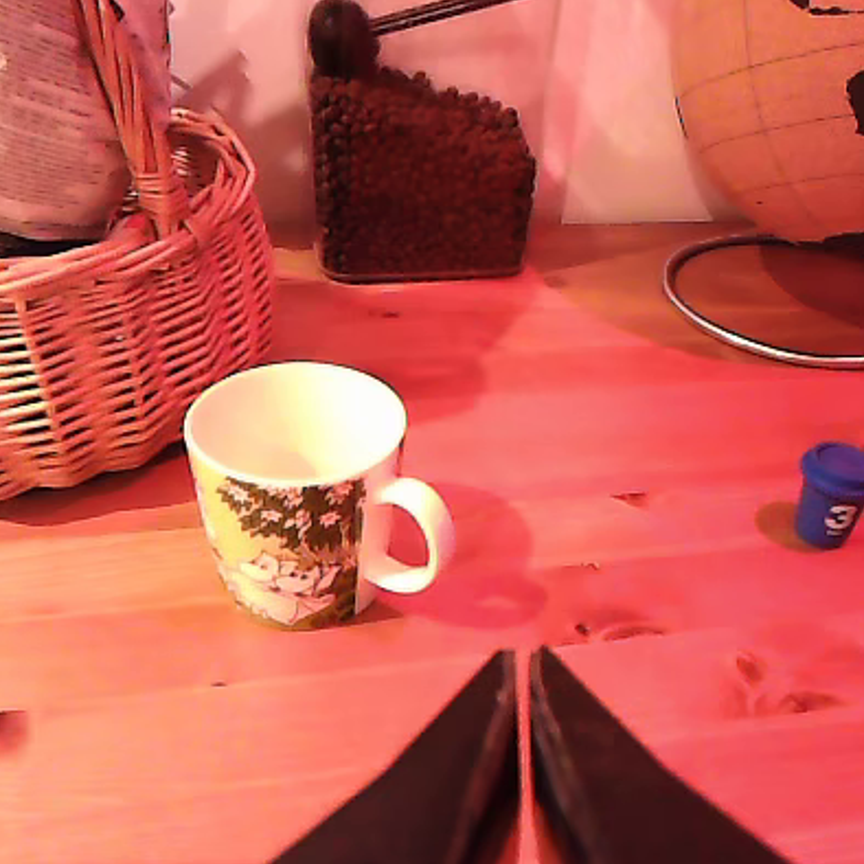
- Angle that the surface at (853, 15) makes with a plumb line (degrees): 13
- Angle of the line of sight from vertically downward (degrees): 54
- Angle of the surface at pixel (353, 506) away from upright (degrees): 1
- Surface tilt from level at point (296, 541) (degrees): 85
